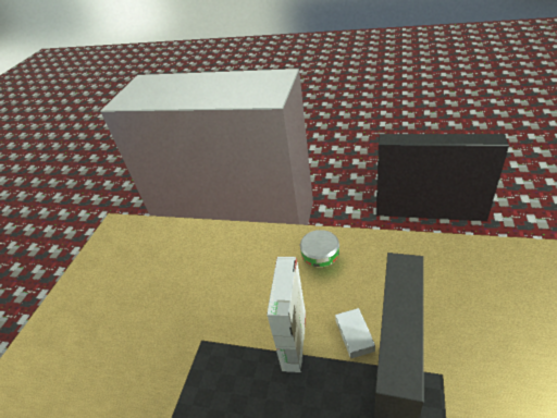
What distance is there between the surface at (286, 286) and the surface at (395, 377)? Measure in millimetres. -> Approximately 233 millimetres
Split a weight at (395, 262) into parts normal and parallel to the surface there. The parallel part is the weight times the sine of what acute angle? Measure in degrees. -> Approximately 0°
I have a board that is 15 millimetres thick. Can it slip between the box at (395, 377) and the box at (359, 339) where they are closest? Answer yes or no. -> No
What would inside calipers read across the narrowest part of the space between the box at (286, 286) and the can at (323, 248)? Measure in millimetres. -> Approximately 122 millimetres
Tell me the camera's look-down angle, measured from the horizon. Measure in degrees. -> Approximately 42°
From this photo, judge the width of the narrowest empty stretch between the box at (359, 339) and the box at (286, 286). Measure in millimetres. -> Approximately 57 millimetres
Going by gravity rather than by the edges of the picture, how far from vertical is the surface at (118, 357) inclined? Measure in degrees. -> Approximately 90°
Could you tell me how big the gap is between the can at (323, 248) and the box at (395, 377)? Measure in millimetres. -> Approximately 203 millimetres
